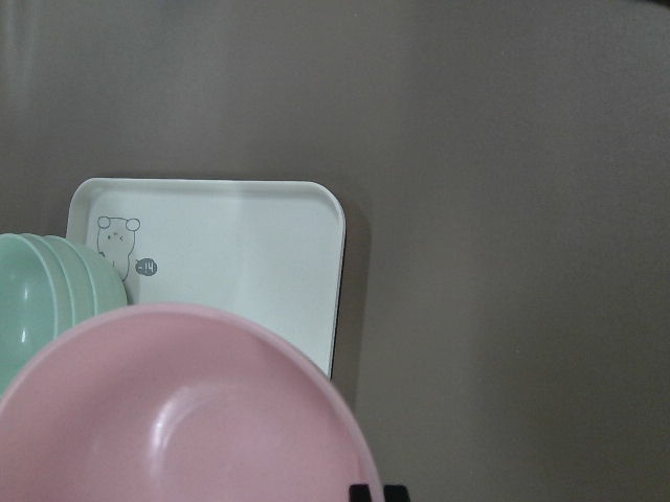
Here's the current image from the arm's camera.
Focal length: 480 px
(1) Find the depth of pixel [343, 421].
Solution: 18.9 centimetres.
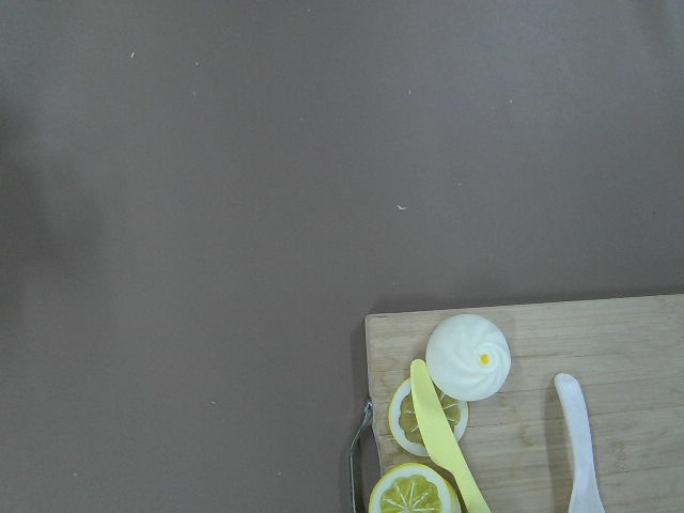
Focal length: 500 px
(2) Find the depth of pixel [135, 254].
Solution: 35.7 centimetres.
